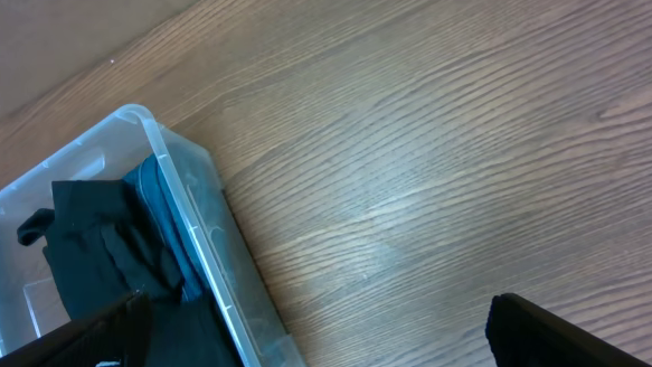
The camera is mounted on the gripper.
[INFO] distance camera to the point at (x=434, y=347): 16 in
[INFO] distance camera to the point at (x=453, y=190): 16 in
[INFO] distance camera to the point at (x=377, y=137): 17 in
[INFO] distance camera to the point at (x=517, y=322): 3 in
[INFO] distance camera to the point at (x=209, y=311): 13 in
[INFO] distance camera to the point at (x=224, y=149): 19 in
